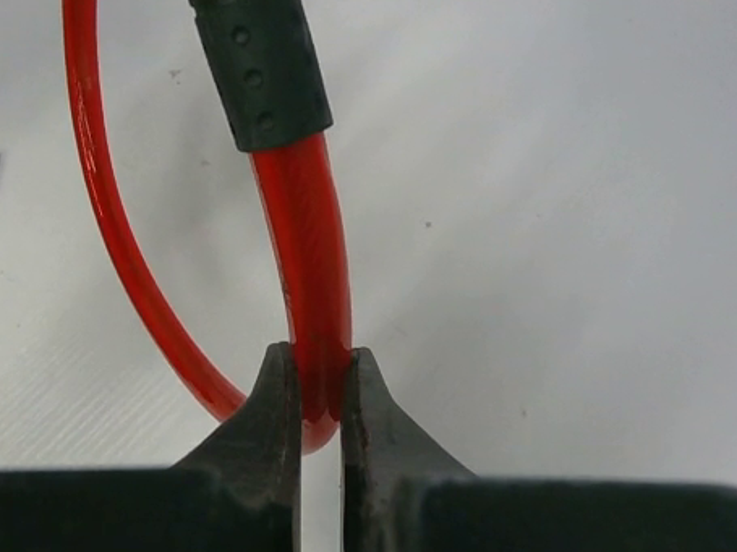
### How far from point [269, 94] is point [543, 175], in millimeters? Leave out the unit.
294

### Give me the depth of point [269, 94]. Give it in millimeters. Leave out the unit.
93

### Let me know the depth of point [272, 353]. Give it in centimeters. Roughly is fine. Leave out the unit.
13

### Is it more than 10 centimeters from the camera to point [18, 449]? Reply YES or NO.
YES.

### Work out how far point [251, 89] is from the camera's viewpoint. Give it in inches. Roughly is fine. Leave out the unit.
4

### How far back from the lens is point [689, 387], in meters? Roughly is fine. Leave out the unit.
0.34

